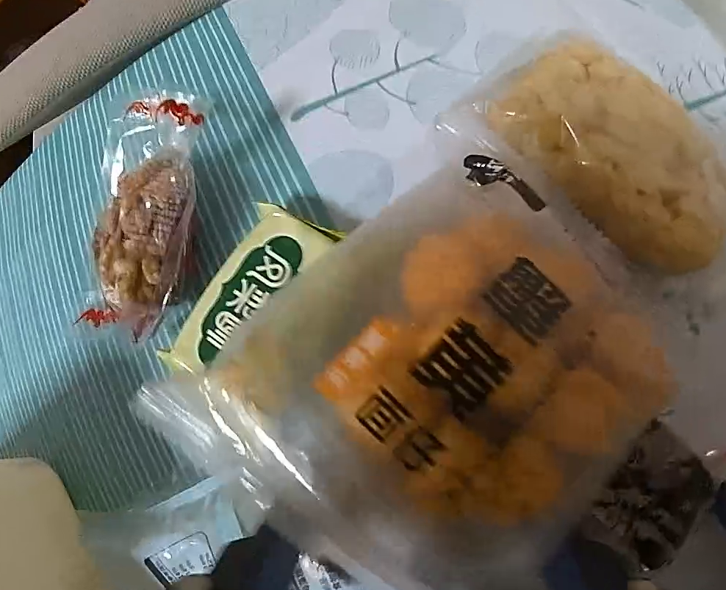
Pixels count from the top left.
> distance from camera to the pale yellow crispy cake pack at pixel (615,183)?
Roughly 114 millimeters.
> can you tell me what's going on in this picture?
a big clear bag of round orange snacks is in front of the camera, with several other packaged snacks lying on a table with a striped mat and a leaf-patterned covering.
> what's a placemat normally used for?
it protects the table from spills and scratches while people eat.
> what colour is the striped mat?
teal with white stripes
> Where along the depth axis is the spot at pixel (550,126), counting from the camera?
Roughly 121 millimeters.
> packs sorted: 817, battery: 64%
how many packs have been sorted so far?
817 packs
